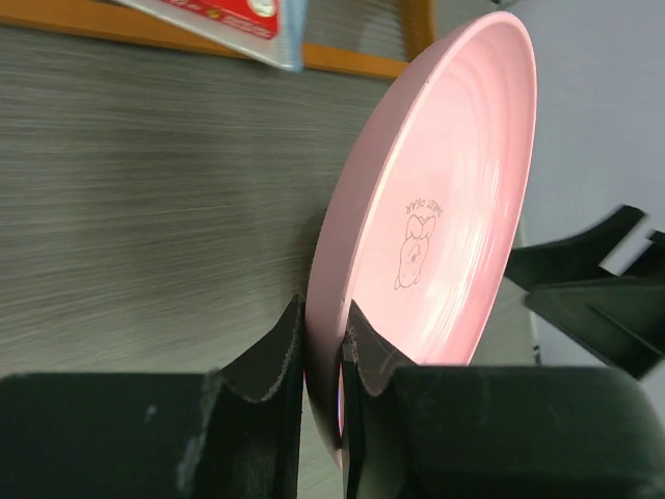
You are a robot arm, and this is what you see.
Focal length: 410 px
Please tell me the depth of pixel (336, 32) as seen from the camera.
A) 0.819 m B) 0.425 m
B) 0.425 m
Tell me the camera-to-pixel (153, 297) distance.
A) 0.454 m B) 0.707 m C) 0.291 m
C) 0.291 m
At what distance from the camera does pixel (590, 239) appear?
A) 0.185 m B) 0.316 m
B) 0.316 m
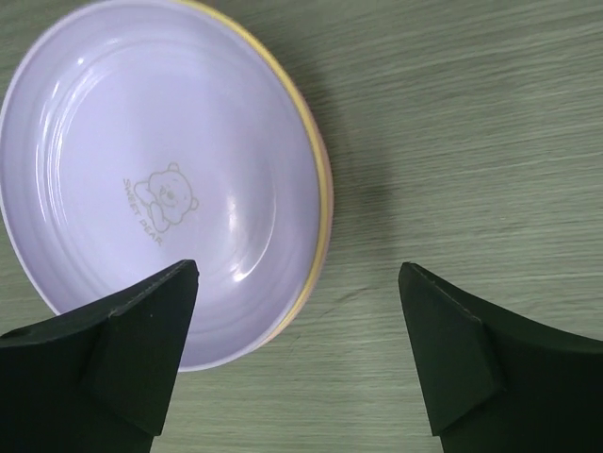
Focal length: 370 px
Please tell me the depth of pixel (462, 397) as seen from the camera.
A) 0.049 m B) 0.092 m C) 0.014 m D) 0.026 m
B) 0.092 m
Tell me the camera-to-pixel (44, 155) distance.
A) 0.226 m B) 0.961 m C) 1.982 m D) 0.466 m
A) 0.226 m
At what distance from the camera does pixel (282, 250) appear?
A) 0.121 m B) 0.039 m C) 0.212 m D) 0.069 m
C) 0.212 m
